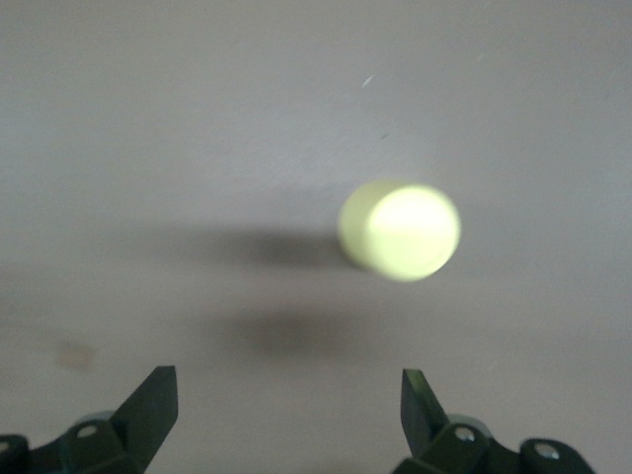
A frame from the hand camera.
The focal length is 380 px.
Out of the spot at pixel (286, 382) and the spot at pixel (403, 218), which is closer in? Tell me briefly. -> The spot at pixel (403, 218), I think.
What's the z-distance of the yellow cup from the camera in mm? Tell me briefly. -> Close to 227 mm.
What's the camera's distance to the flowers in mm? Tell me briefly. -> I don't see any flowers in this image.
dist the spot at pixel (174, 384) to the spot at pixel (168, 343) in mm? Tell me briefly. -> The distance is about 180 mm.
